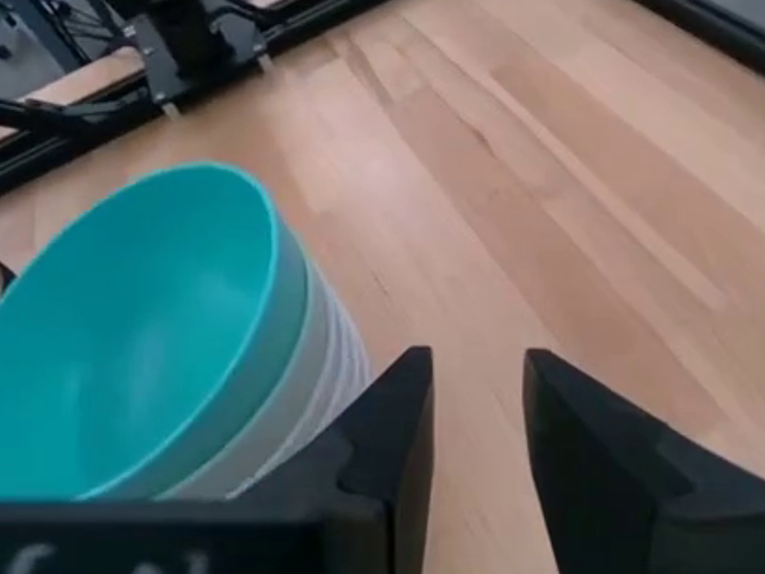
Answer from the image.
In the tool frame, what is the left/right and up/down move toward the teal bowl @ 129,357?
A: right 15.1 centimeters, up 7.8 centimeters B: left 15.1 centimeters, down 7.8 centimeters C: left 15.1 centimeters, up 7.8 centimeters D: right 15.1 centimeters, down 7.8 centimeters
B

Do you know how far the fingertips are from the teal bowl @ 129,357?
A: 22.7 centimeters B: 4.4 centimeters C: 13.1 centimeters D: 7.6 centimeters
A

